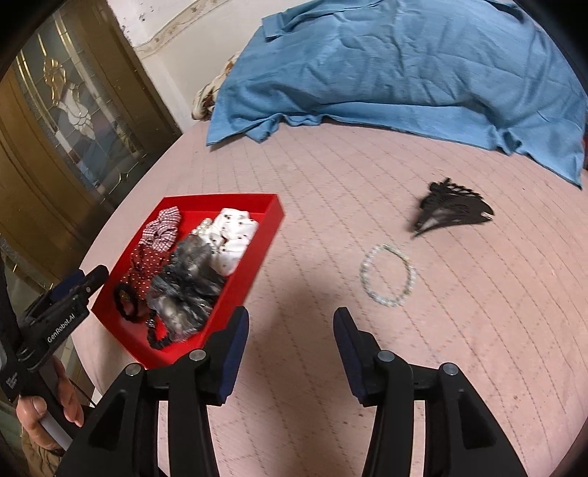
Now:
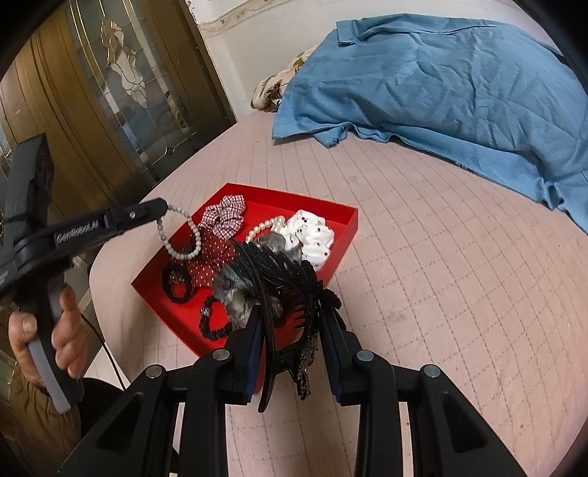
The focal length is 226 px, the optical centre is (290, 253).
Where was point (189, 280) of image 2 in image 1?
[134, 296]
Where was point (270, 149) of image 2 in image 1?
[207, 156]
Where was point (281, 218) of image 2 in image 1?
[207, 220]
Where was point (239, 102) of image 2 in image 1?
[184, 116]
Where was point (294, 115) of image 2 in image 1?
[227, 118]
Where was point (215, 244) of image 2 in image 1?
[152, 257]
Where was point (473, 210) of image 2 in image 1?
[414, 170]
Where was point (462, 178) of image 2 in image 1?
[400, 142]
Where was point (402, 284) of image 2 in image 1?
[334, 263]
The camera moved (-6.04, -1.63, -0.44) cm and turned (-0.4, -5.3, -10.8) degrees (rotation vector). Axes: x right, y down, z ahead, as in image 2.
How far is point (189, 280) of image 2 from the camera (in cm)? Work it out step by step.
Same point in image 1: (134, 296)
Lens distortion: too large to triangulate
Estimated depth ~ 25.8 cm
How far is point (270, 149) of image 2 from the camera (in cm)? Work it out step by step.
Same point in image 1: (207, 156)
Lens distortion: too large to triangulate
Estimated depth ~ 50.8 cm
